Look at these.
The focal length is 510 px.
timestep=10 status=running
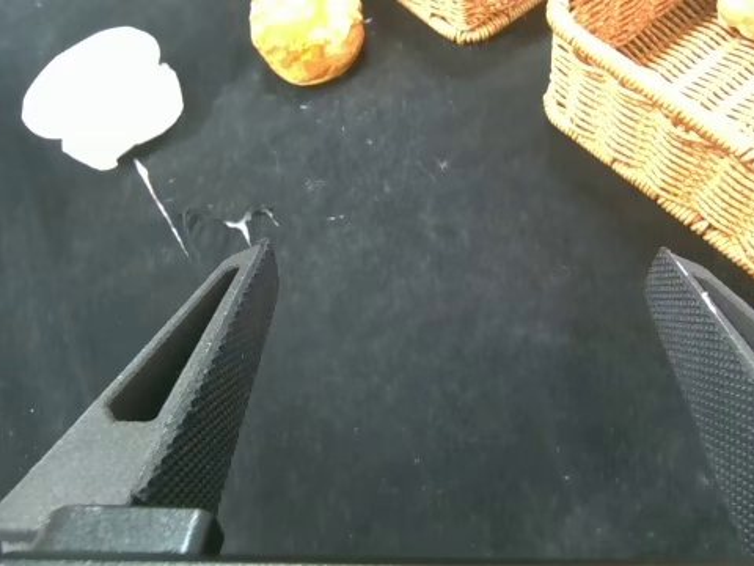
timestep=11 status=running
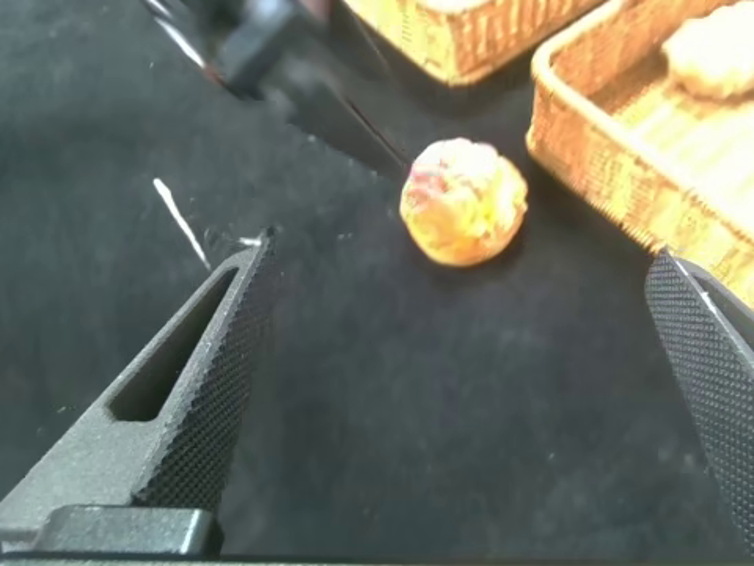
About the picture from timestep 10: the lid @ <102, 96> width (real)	93 millimeters
